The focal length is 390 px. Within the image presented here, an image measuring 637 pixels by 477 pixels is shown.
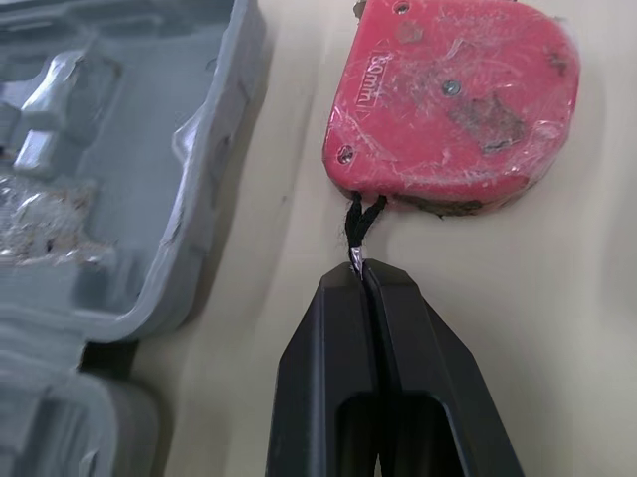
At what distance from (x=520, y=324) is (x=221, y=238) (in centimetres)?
8.2

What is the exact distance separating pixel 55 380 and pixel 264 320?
0.055 metres

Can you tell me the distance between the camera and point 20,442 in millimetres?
107

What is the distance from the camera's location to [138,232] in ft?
0.398

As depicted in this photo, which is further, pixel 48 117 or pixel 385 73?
pixel 48 117

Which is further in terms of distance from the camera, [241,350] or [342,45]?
[342,45]

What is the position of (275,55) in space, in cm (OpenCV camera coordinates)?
(-1.4, -6.2, 13.2)

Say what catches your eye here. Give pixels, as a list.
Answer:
- cord (355, 225)

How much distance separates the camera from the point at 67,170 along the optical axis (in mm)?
145

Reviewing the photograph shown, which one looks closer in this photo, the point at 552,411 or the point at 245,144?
the point at 552,411

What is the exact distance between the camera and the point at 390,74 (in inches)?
4.02

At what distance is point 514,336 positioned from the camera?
8.7cm

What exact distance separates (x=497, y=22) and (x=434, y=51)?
0.017 m

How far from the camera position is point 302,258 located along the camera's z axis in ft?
0.351

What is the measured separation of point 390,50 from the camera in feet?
0.343

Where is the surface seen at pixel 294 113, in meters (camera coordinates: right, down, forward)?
(-0.008, -0.039, 0.123)

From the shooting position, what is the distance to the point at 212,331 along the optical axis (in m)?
0.106

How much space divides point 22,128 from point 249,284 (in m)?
0.129
